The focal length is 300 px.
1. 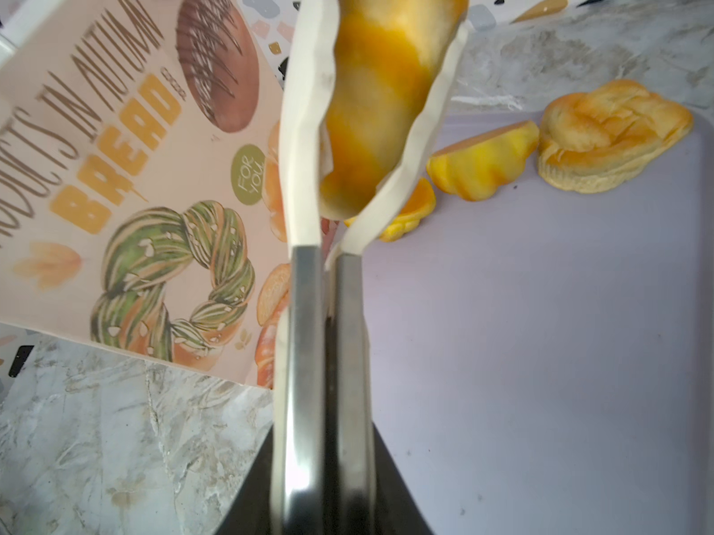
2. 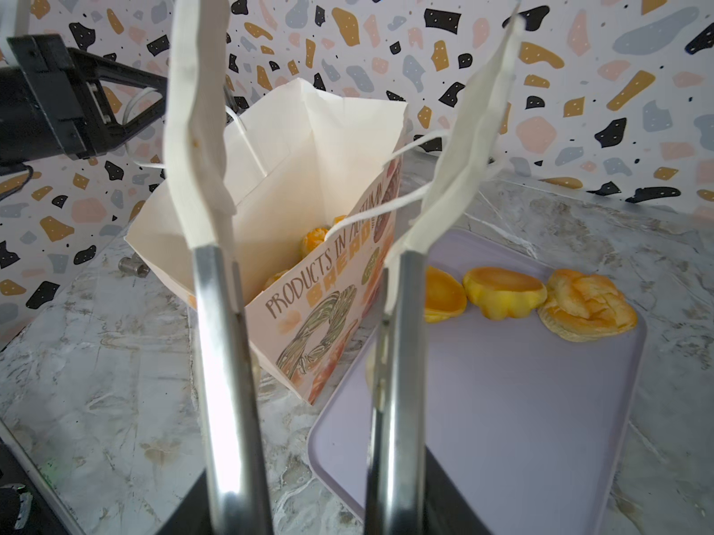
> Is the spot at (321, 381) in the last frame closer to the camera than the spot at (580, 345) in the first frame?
No
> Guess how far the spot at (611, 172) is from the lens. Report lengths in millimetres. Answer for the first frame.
253
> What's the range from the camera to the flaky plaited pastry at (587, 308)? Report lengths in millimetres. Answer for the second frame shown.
384
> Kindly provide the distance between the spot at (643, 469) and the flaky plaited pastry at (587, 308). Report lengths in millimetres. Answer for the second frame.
156
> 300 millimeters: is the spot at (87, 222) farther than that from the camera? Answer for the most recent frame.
Yes
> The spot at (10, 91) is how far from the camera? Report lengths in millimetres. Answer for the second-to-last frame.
94
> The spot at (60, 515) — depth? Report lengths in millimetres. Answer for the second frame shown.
332
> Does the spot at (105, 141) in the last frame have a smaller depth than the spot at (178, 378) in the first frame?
Yes
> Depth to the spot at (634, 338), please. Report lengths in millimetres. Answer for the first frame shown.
230
